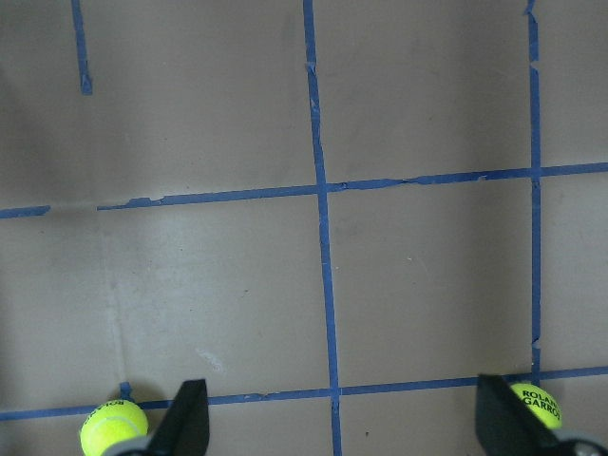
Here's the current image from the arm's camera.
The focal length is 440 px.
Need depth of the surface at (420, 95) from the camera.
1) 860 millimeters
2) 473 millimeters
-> 2
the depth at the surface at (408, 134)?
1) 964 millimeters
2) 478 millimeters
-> 2
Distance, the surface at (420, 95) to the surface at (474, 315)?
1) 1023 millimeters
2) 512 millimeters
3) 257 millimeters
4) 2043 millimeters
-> 3
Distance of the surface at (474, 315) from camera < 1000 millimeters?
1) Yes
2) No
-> 1
